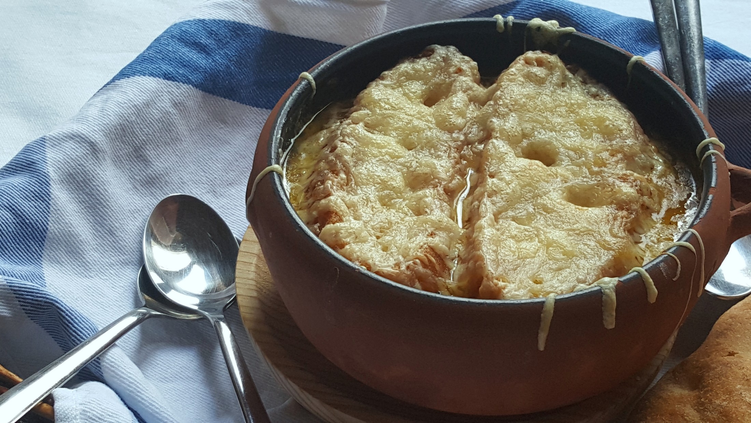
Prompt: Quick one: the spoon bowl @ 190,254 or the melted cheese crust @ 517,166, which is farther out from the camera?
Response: The more distant is the spoon bowl.

